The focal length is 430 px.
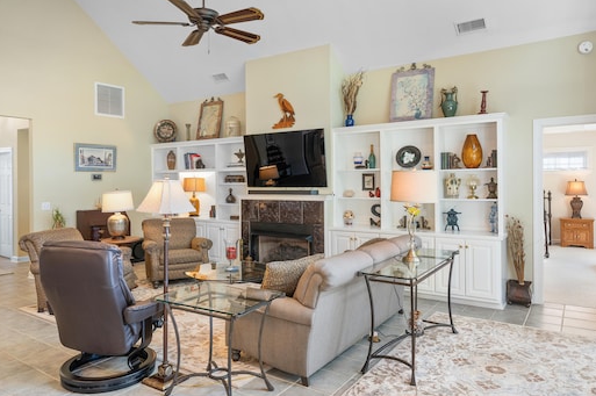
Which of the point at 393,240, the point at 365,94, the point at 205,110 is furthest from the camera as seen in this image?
the point at 205,110

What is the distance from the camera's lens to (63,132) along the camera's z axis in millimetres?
7314

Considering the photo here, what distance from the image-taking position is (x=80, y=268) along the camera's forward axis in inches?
118

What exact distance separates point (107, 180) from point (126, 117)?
1.28 meters

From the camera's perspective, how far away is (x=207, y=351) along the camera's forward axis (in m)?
3.88

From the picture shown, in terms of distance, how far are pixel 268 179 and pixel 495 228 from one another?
10.8ft

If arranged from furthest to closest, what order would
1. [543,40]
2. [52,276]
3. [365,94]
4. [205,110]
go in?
[205,110] → [365,94] → [543,40] → [52,276]

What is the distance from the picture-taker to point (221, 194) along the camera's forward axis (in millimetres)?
7883

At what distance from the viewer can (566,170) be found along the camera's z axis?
10.1 m

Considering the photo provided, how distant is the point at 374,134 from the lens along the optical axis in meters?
6.33

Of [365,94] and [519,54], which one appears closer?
[519,54]

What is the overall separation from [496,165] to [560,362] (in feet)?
7.90

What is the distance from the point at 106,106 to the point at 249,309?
651 centimetres

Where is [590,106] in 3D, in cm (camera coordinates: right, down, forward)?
(339, -107, 504)

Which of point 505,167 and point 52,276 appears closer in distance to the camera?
point 52,276

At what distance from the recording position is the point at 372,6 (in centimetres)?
546

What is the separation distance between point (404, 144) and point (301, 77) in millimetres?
1846

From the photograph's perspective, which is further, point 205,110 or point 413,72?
point 205,110

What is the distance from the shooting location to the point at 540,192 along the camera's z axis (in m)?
5.33

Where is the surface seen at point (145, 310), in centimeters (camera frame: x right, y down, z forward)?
(-112, 83, 317)

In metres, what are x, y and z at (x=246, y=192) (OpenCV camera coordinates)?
(-0.90, -0.11, 7.56)

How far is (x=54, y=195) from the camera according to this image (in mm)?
7207

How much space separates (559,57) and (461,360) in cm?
380
